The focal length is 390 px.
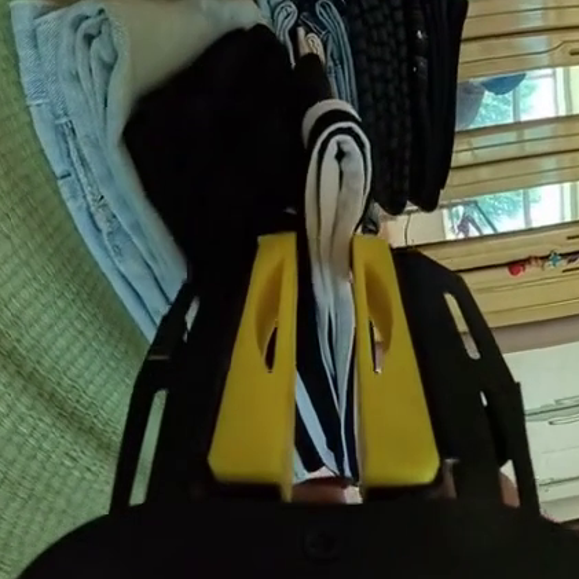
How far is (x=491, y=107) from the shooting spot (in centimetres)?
104.4

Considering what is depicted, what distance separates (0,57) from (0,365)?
0.164m

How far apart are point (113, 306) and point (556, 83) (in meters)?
1.354

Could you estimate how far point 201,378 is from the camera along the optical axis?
3.22 inches

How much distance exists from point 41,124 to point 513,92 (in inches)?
50.70

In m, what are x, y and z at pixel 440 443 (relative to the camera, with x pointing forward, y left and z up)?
(0.068, -0.028, -0.030)

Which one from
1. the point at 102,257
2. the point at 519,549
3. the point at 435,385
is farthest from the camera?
the point at 102,257

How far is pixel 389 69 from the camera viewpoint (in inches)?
21.48

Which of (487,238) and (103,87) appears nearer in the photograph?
(103,87)

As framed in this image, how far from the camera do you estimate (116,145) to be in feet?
0.609

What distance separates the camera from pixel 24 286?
6.97 inches

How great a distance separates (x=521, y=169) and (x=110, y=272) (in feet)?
4.305

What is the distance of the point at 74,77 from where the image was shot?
16.4 centimetres

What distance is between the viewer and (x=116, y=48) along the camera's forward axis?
0.523ft

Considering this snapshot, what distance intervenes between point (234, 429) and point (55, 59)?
201 millimetres

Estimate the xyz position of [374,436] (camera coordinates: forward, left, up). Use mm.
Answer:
(69, -16, -28)

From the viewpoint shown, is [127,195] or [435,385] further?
[127,195]

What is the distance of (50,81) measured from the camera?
16.6 centimetres

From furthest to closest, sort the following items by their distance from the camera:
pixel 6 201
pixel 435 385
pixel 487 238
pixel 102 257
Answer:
pixel 487 238 → pixel 102 257 → pixel 6 201 → pixel 435 385

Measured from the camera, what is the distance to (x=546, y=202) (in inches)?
47.76

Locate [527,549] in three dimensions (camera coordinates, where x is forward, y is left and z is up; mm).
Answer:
(45, -35, -41)

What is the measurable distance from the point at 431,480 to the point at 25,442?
0.194 m

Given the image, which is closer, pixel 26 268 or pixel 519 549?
pixel 519 549
